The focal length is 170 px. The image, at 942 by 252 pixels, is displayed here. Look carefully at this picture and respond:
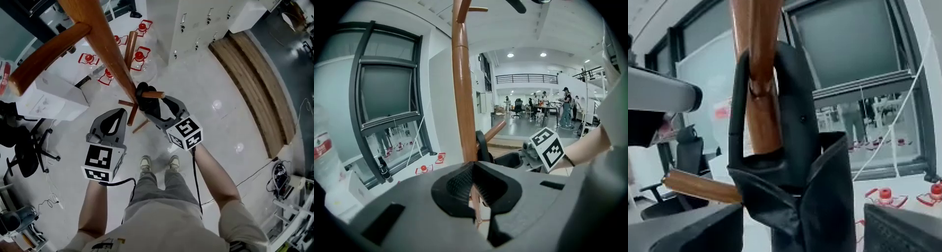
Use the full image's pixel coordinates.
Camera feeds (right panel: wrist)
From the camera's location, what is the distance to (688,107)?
14.5 cm

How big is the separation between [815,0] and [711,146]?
1872 millimetres

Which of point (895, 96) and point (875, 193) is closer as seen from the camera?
point (875, 193)

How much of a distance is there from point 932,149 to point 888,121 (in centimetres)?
43.0

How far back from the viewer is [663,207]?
1.279m

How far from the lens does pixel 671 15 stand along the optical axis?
1.795 m

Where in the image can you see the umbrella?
[802,174]

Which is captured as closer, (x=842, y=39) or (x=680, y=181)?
(x=680, y=181)

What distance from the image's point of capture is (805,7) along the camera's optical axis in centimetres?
122.4

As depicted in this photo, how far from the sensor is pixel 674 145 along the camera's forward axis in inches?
95.91

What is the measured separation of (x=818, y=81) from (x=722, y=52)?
1081 millimetres

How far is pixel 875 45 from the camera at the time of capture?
3.804ft

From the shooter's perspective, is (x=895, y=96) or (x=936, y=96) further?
(x=895, y=96)

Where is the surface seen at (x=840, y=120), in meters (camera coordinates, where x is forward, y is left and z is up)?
(1.413, -0.481, 0.048)

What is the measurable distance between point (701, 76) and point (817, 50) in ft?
4.493

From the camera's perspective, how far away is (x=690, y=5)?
5.663ft

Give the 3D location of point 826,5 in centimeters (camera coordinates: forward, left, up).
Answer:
(120.7, -33.0, 101.1)

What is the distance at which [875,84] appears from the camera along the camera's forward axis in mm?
1074
